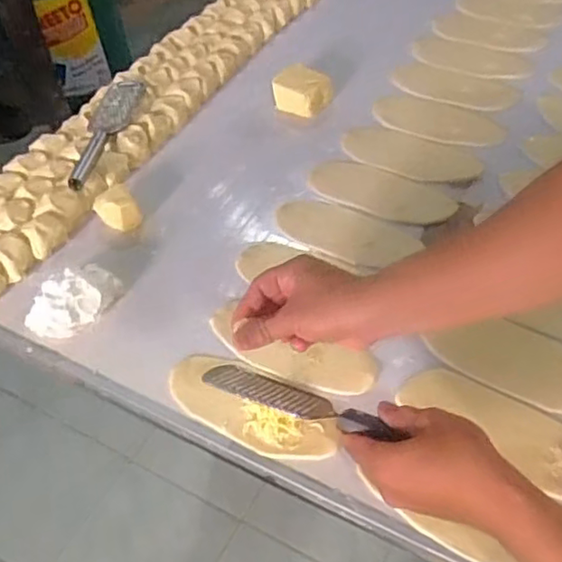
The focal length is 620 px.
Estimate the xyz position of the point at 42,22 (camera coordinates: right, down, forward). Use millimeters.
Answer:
(-752, -818, 2044)

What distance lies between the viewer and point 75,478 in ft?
4.762

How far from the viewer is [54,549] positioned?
1363mm

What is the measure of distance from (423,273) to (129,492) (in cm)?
113.5

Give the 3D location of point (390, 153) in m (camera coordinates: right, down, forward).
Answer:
(0.145, -0.168, 0.818)

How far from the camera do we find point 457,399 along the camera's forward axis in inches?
22.63

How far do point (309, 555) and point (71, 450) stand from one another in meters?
0.621

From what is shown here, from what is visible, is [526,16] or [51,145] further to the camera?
[526,16]

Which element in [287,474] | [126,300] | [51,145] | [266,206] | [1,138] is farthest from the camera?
[1,138]

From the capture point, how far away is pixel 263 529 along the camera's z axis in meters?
1.310

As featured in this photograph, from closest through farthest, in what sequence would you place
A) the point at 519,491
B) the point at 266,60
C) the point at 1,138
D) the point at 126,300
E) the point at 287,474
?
1. the point at 519,491
2. the point at 287,474
3. the point at 126,300
4. the point at 266,60
5. the point at 1,138

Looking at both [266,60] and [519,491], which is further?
[266,60]

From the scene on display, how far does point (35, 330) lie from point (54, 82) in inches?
71.58

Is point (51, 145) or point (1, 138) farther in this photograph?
point (1, 138)

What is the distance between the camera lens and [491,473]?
0.397 meters

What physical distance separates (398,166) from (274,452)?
0.414 metres

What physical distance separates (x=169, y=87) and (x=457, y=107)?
409mm

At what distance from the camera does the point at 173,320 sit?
2.304 ft

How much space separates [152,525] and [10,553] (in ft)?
1.046

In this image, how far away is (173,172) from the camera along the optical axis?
2.734ft

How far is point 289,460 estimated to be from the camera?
0.558 metres

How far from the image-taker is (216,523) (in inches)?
52.26

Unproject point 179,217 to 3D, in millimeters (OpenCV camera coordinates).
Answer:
(-124, -78, 776)
